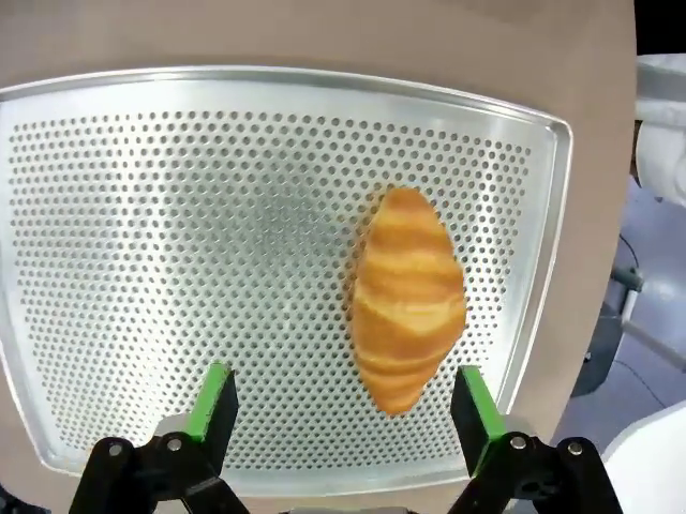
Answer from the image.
Where should a robot be, right or left of the tray at 162,214, to pull it away from the side edge of the picture it's nearest?
Right

Should a planner that only sees the left half of the picture be able to grasp the tray at 162,214?
Yes

